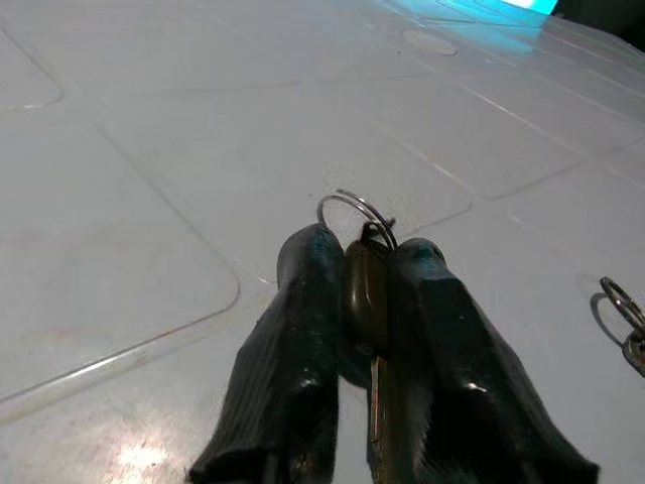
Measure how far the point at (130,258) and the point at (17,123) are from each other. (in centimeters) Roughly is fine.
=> 9 cm.
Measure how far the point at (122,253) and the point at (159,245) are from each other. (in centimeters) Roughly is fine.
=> 1 cm.
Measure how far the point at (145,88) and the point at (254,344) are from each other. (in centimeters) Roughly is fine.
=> 19 cm.
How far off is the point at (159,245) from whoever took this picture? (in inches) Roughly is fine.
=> 5 in.
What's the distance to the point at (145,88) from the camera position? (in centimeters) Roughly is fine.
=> 21 cm.
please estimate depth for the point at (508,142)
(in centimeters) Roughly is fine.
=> 27 cm.
